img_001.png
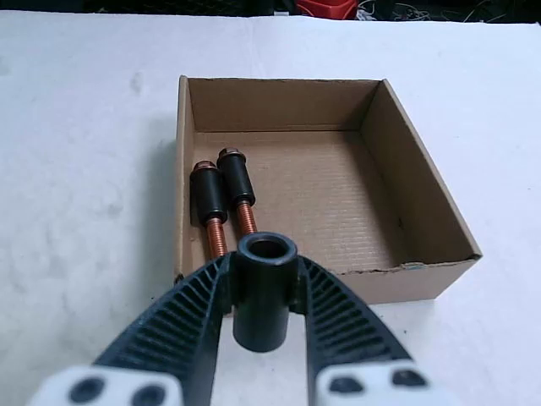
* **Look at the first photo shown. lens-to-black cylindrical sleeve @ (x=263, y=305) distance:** 127 mm
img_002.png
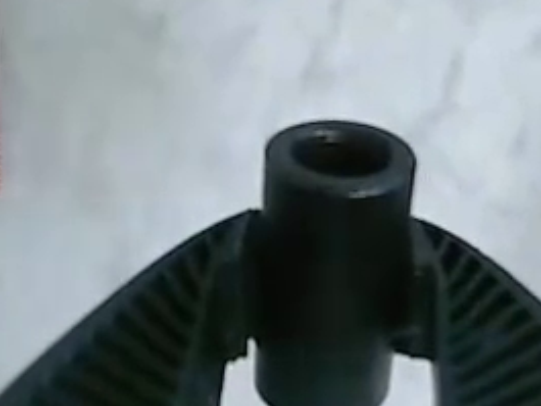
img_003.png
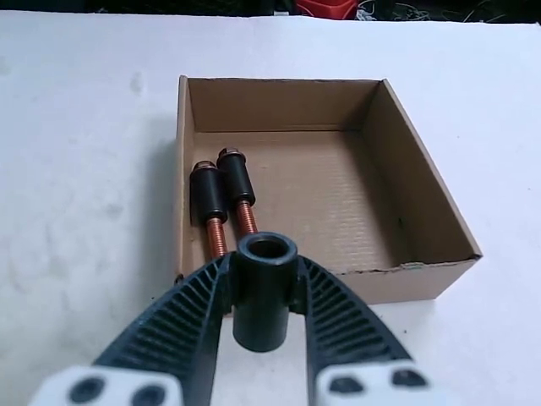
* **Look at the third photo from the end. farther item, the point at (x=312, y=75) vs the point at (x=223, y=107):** the point at (x=312, y=75)
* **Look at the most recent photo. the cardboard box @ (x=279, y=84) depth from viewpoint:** 268 mm
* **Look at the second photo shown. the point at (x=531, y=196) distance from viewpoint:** 235 mm
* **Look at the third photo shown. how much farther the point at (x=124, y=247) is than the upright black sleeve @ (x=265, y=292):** 107 mm
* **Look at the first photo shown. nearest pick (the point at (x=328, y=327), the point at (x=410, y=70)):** the point at (x=328, y=327)
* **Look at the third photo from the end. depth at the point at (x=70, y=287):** 214 mm
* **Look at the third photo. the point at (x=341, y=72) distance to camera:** 369 mm
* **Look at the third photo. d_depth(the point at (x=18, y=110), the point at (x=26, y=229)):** 60 mm
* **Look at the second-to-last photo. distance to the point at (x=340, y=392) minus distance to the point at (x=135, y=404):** 32 mm
